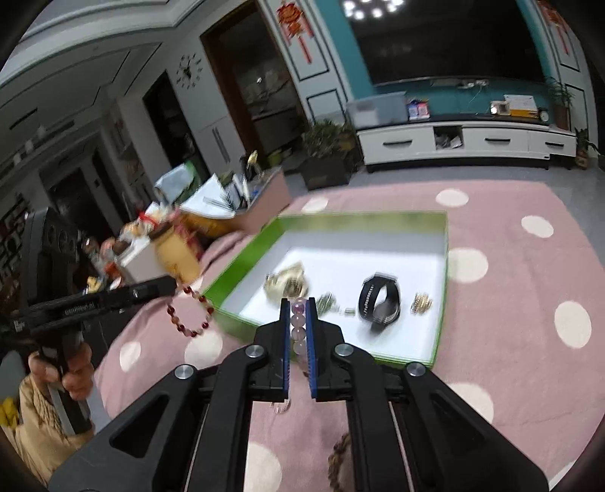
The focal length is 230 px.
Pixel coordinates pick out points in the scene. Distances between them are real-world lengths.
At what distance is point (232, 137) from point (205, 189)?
229.6 cm

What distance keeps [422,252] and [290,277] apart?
0.190 m

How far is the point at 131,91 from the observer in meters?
2.415

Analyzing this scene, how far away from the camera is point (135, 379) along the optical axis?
272mm

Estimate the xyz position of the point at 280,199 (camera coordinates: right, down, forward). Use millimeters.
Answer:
(-51, -121, 603)

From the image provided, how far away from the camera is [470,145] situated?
1261 millimetres

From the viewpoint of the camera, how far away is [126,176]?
3336 millimetres

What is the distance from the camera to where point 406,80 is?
1.379 meters

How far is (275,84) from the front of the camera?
3.404 m

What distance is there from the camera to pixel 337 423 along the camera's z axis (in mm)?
168

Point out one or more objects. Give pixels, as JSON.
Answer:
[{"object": "red bead bracelet", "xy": [189, 317]}, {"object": "pale pink bead bracelet", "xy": [297, 328]}]

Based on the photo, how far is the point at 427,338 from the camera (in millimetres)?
204

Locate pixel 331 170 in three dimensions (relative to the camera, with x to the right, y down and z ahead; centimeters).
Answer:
(25.6, -59.5, 176.7)

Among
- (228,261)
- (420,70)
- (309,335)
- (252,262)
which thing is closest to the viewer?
(309,335)

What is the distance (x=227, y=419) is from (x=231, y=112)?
2.890m

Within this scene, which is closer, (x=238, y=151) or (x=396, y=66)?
(x=396, y=66)

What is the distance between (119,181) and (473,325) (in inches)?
196.13

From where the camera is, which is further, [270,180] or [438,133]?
[438,133]
